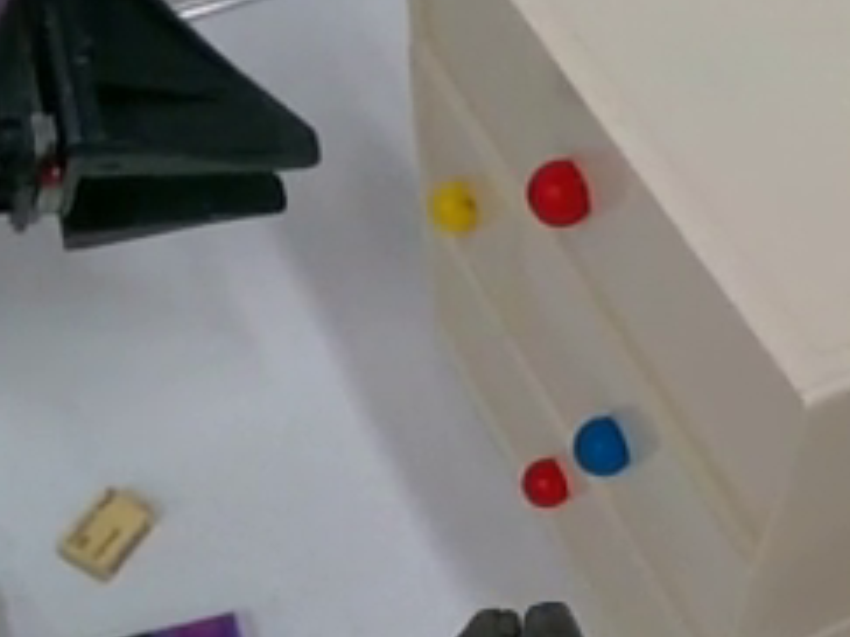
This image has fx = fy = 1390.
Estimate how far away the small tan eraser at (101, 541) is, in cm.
53.2
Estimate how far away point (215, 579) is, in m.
0.542
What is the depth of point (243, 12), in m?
0.717
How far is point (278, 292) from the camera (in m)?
0.619
